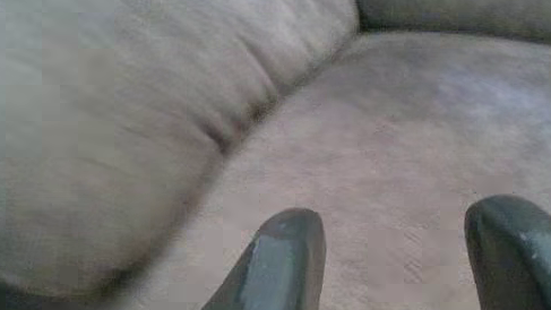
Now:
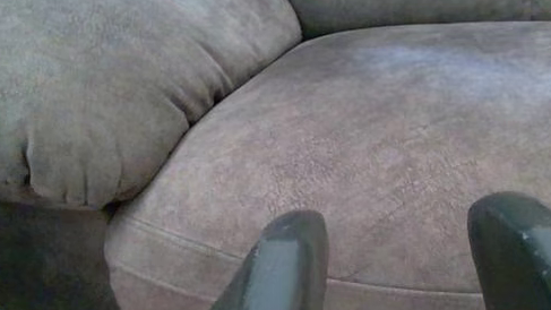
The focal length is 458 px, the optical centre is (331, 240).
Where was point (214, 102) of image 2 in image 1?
[255, 123]
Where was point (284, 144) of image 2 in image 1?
[351, 222]
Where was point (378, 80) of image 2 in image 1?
[477, 138]
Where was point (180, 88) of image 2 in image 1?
[216, 112]
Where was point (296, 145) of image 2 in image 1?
[369, 228]
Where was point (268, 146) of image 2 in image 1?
[329, 221]
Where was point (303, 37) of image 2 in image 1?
[361, 30]
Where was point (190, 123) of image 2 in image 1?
[222, 155]
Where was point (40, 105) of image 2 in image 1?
[13, 150]
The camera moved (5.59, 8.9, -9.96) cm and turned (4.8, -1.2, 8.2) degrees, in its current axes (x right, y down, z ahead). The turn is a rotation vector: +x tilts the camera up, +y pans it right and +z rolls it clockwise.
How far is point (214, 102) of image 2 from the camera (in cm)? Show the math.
Match in image 1: (255, 123)
Lens distortion: small
Corrected for the turn = (255, 123) rotated by (-4.8, 1.2, -8.2) degrees = (253, 174)
Parallax in y = 174 - 102 = 72 px
Pixels from centre = 174 - 240 = -66 px
Depth = (focal length × move down - pixels from centre × move ahead) / parallax = (458 × 8.9 - (-66) × (-9.96)) / 72 = (4076.2 - 657.36) / 72 = 3418.84 / 72 = 47.5 cm
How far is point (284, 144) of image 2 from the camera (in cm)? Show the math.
Match in image 1: (351, 222)
Lens distortion: small
Corrected for the turn = (351, 222) rotated by (-4.8, 1.2, -8.2) degrees = (361, 257)
Parallax in y = 257 - 144 = 113 px
Pixels from centre = 257 - 240 = 17 px
Depth = (focal length × move down - pixels from centre × move ahead) / parallax = (458 × 8.9 - 17 × (-9.96)) / 113 = (4076.2 - (-169.32)) / 113 = 4245.52 / 113 = 37.6 cm
